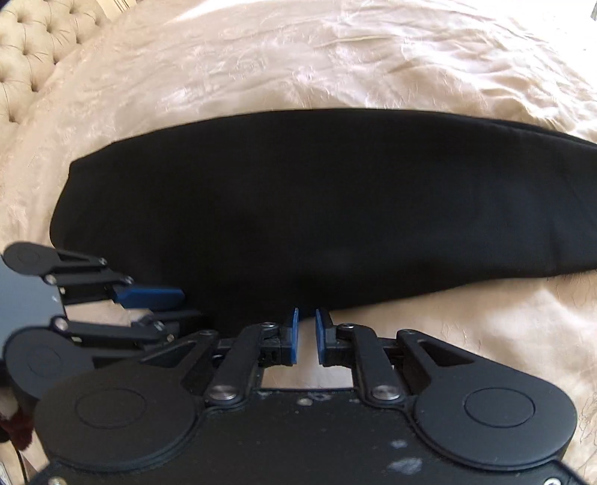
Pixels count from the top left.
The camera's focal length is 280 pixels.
[request] Between the surface at (516, 77) and the surface at (234, 55), what's closest to the camera?
(A) the surface at (234, 55)
(B) the surface at (516, 77)
[reply] B
[request] Between the surface at (196, 191) and the surface at (502, 309), what's closest to the camera?
(A) the surface at (196, 191)
(B) the surface at (502, 309)
[reply] B
[request] Between the surface at (418, 60) and the surface at (447, 122), what's closest to the camera?
(A) the surface at (418, 60)
(B) the surface at (447, 122)
[reply] B
[request] From the surface at (418, 60), how far is the surface at (447, 122)?
(A) 40 cm
(B) 11 cm
(C) 21 cm
(D) 5 cm
[reply] B
[request] distance from the surface at (339, 123) to the surface at (196, 191)?
(A) 3 cm
(B) 7 cm
(C) 13 cm
(D) 2 cm
[reply] C
[request] How far do you reckon the surface at (516, 77) is from the surface at (234, 55)?
(A) 16 cm
(B) 35 cm
[reply] B
[request] In this picture, how far from the camera is the surface at (339, 123)?
(A) 37 cm
(B) 11 cm
(C) 20 cm
(D) 67 cm
[reply] C
